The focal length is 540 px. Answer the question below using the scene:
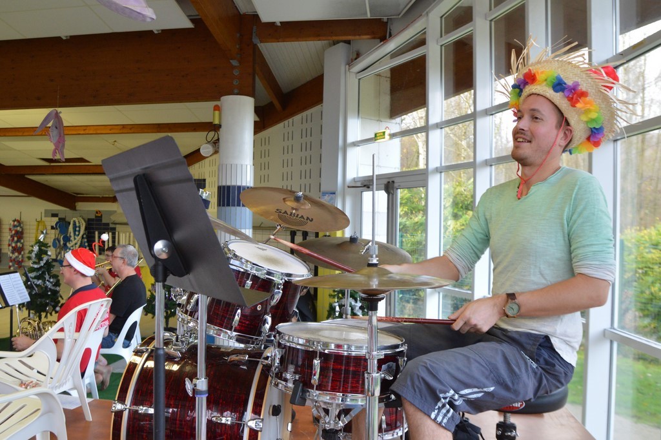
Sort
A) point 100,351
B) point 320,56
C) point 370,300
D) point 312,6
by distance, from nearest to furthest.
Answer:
point 370,300 < point 100,351 < point 312,6 < point 320,56

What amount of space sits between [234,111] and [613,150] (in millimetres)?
4672

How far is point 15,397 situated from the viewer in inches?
69.3

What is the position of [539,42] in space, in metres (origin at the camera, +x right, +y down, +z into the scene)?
(1.51, -1.28, 3.86)

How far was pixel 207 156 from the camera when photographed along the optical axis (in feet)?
24.1

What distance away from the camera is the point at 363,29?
6.25m

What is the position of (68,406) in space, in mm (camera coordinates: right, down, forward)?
(-1691, 1201, 3459)

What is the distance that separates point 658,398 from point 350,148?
4.99m

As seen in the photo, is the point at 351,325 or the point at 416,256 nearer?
the point at 351,325

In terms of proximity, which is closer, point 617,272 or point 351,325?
point 351,325

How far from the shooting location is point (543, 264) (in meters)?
1.82

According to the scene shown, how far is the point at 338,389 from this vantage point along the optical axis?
1857mm

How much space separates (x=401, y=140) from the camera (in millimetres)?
6254

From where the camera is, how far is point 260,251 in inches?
108

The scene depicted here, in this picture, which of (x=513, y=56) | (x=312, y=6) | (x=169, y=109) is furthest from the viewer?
(x=169, y=109)

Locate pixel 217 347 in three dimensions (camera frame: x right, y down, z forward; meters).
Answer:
(-0.53, 0.61, 2.54)

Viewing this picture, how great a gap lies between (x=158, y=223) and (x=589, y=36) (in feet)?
9.00

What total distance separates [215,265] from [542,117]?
1280 mm

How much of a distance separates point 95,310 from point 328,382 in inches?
69.3

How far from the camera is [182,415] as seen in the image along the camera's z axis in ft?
7.18

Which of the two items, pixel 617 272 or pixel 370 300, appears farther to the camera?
pixel 617 272

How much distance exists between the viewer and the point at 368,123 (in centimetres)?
700

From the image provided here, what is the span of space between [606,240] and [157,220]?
4.49ft
